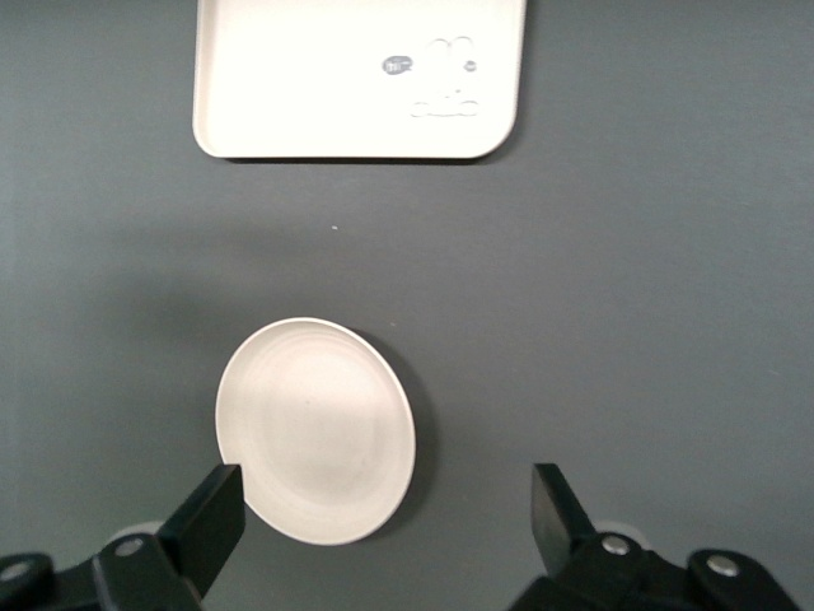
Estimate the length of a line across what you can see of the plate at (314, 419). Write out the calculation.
True span ≈ 19.7 cm
Edges: (262, 330), (371, 531)
Span in the image = √((371 - 262)² + (531 - 330)²) = 229 px
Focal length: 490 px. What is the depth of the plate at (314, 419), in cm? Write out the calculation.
Depth = focal length · true span / span in the image = 490 · 19.7 / 229 = 42.2 cm
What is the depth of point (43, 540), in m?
0.580
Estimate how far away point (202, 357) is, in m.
0.490
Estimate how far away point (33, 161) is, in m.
0.554
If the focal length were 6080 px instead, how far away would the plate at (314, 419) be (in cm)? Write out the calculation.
Depth = focal length · true span / span in the image = 6080 · 19.7 / 229 = 523.0 cm
